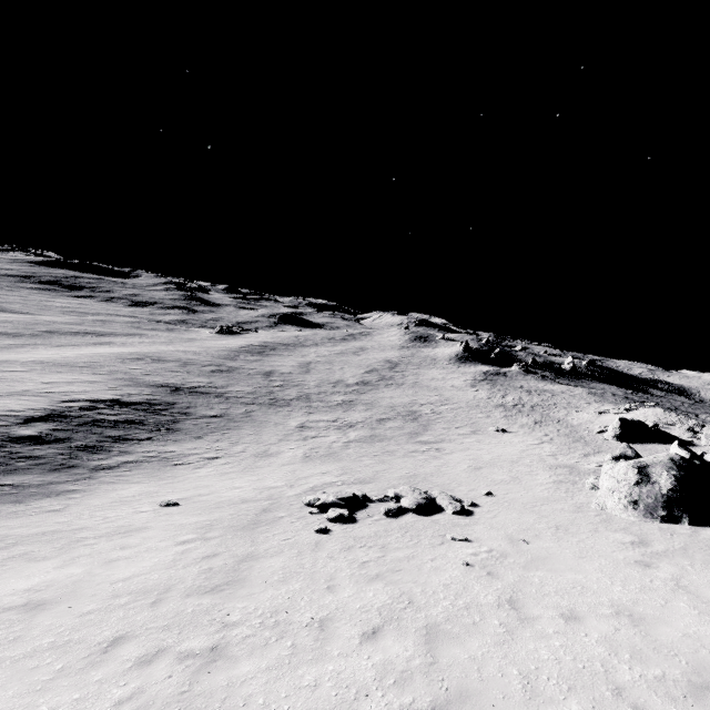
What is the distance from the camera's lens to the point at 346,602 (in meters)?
8.23

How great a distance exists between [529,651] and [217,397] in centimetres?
3822

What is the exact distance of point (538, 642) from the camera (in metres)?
6.64

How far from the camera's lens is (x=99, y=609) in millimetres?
8344

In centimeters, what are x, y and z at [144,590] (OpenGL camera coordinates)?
(-539, -604, -910)

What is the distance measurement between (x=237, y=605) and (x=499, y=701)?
5.76 m

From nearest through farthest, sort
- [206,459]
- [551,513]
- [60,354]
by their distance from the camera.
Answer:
[551,513], [206,459], [60,354]

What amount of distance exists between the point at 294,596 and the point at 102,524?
31.5ft

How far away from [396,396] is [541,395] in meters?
23.5

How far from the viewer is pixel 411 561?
10.2 metres

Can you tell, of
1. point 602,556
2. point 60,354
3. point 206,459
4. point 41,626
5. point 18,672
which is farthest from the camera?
point 60,354

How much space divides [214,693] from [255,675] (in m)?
0.67

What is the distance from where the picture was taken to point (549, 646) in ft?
21.5

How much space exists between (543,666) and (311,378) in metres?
54.3

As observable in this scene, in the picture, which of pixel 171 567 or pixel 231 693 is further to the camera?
pixel 171 567

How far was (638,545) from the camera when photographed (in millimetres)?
10805

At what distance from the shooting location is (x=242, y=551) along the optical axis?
11180mm

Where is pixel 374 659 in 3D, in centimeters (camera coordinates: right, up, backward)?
(35, -548, -639)

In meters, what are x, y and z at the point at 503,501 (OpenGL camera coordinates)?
(6.52, -6.47, -15.63)

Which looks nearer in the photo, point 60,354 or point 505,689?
point 505,689

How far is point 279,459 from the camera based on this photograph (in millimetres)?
24391

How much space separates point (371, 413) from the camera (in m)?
43.5

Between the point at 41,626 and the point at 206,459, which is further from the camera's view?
the point at 206,459
